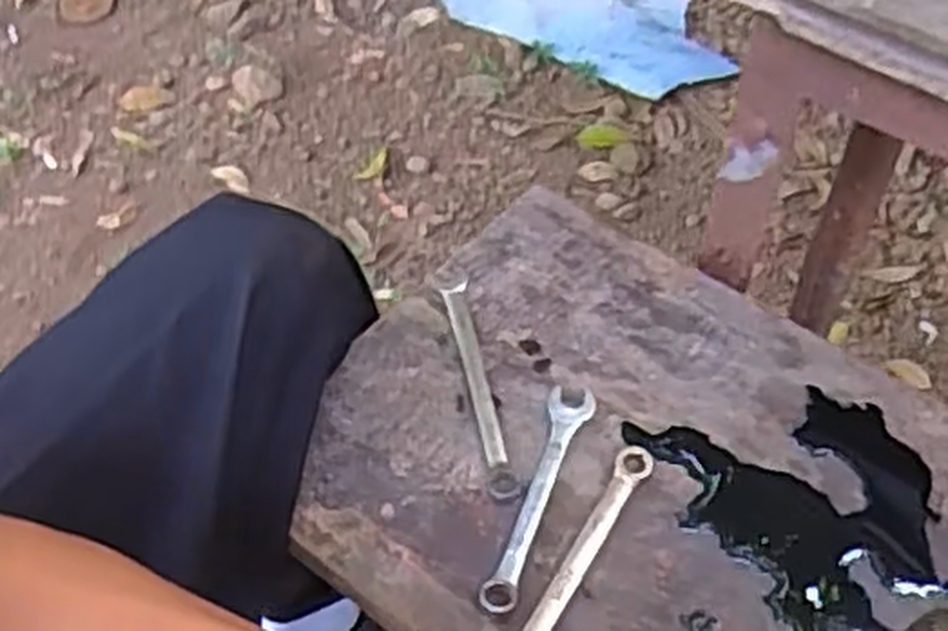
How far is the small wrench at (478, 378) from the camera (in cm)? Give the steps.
Edge pixels: (448, 281), (507, 500)
True span parallel to the image plane ≈ 12.8 cm
Span in pixels = √((507 - 448)² + (500 - 281)²) = 227 px
Focal length ≈ 1040 px
Depth = focal length × true span / span in pixels = 1040 × 12.8 / 227 = 58.6 cm
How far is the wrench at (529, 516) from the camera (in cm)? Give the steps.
Edge pixels: (578, 387), (486, 612)
True span parallel to the image plane ≈ 12.7 cm
Span in pixels = √((578 - 486)² + (612 - 387)²) = 243 px
Depth = focal length × true span / span in pixels = 1040 × 12.7 / 243 = 54.4 cm
